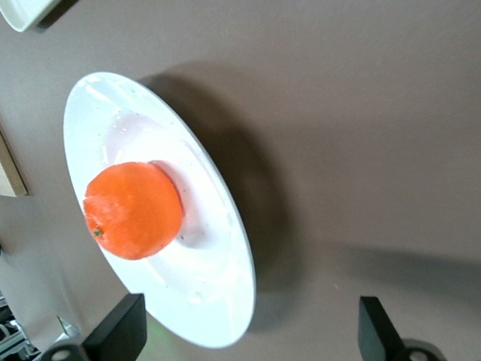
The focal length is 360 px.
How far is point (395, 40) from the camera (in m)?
0.151
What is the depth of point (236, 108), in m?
0.221
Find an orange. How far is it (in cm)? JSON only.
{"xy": [132, 204], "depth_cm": 24.6}
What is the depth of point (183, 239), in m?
0.294
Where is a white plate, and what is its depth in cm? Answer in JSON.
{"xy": [196, 283], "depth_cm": 29.5}
